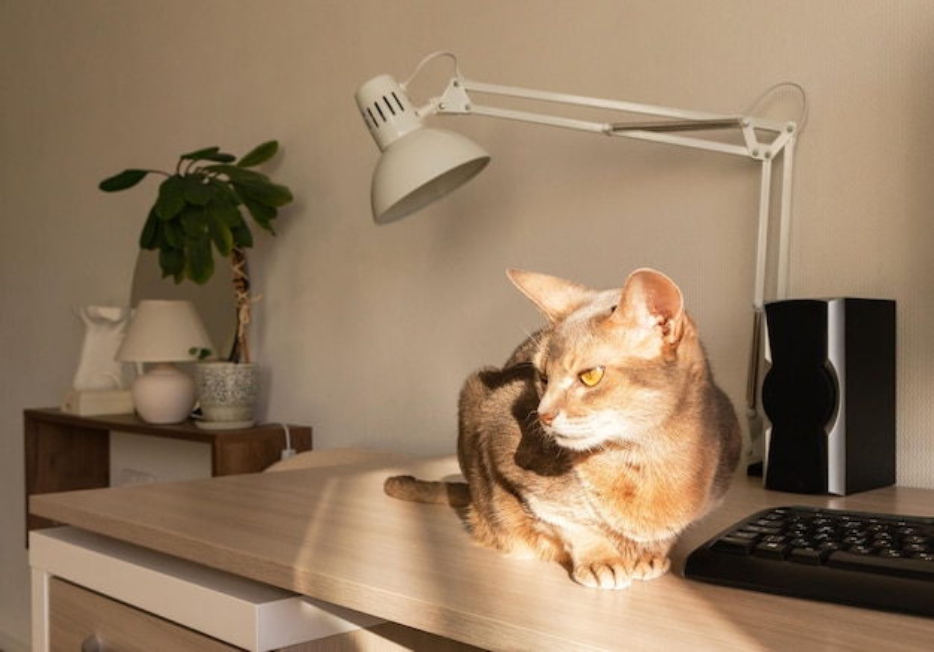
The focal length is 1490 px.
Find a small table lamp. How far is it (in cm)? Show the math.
Location: (163, 349)
Edges: (160, 422), (166, 302)
Size in the image = sqrt((166 - 160)^2 + (422 - 302)^2) = 120 px
Real size: about 22.3 cm
Distance from the camera = focal length * real size / size in the image = 1490 * 22.3 / 120 = 276.9 cm
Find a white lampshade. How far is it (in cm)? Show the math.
Location: (412, 152)
Edges: (369, 81), (437, 197)
Size in the image = sqrt((437 - 369)^2 + (197 - 81)^2) = 134 px
Real size: about 17.0 cm
Distance from the camera = focal length * real size / size in the image = 1490 * 17.0 / 134 = 189.0 cm
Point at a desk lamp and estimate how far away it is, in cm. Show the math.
Location: (461, 160)
Edges: (360, 109), (790, 208)
Size in the image = sqrt((790 - 360)^2 + (208 - 109)^2) = 441 px
Real size: about 55.7 cm
Distance from the camera = focal length * real size / size in the image = 1490 * 55.7 / 441 = 188.2 cm
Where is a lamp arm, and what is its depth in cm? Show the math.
Location: (622, 130)
Edges: (431, 100), (790, 139)
Size in the image = sqrt((790 - 431)^2 + (139 - 100)^2) = 361 px
Real size: about 46.1 cm
Distance from the camera = focal length * real size / size in the image = 1490 * 46.1 / 361 = 190.3 cm
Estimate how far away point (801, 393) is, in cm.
178.3
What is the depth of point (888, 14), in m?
1.894
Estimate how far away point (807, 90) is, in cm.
195.7
